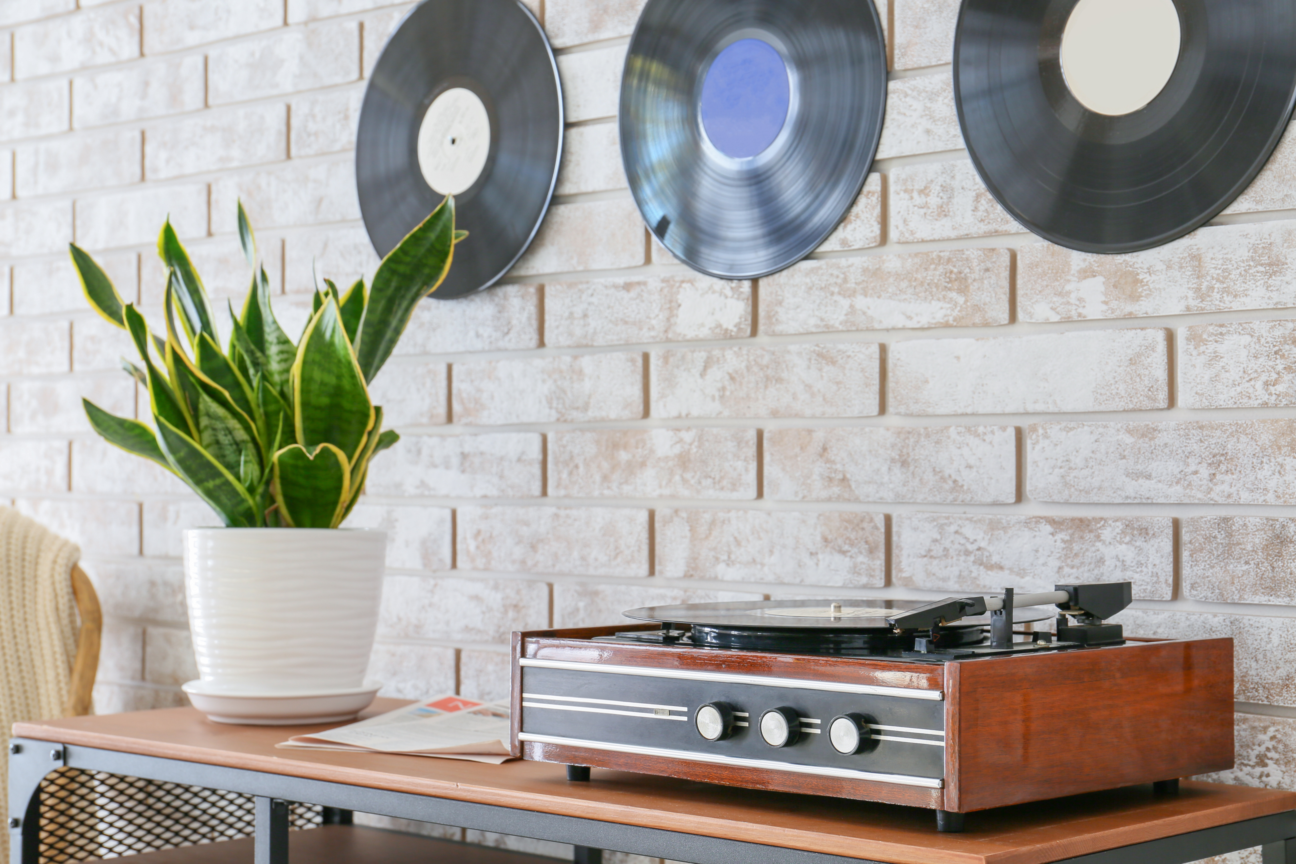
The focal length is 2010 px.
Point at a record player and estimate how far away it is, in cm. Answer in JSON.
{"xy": [880, 701], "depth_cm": 131.8}
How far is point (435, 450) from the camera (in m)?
2.089
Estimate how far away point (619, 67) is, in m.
1.948
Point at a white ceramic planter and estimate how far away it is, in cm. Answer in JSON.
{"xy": [283, 612], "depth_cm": 179.6}
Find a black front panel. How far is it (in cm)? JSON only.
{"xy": [685, 697], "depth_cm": 140.5}
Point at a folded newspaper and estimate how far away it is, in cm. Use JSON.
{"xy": [423, 732], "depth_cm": 169.5}
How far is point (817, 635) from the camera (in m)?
1.387
